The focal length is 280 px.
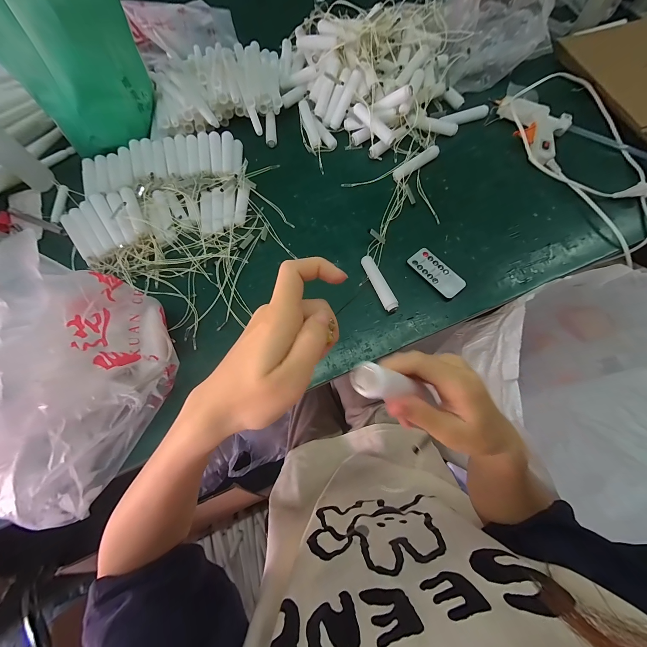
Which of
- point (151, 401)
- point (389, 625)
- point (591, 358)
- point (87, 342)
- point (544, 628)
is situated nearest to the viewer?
point (544, 628)

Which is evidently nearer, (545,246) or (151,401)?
(151,401)

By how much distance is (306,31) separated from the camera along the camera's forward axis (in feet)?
1.757

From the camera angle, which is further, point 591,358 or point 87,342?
point 591,358

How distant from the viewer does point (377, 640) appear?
0.630ft

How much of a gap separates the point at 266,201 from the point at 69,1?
356 millimetres

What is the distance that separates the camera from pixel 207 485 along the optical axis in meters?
0.939

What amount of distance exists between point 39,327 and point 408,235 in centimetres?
45.0

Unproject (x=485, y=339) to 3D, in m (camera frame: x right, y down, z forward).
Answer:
(0.254, 0.026, 0.434)

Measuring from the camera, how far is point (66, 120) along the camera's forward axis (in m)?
0.476

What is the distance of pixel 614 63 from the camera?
1.880 ft

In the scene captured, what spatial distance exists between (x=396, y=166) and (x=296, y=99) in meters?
0.238

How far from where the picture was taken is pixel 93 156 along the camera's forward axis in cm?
49.6

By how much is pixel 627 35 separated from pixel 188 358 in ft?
3.526

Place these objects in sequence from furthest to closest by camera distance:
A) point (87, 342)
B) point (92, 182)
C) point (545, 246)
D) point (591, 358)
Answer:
point (591, 358), point (92, 182), point (545, 246), point (87, 342)

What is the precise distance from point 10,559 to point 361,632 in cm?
165.1

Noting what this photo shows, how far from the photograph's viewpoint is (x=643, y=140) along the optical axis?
465 mm

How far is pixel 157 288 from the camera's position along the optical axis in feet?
1.398

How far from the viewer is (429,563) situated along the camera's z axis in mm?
250

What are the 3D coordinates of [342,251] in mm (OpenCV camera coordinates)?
(29, -112, 430)

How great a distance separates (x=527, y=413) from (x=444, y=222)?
0.393 metres

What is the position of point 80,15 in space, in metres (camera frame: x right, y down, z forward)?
(-0.346, -0.438, 0.393)
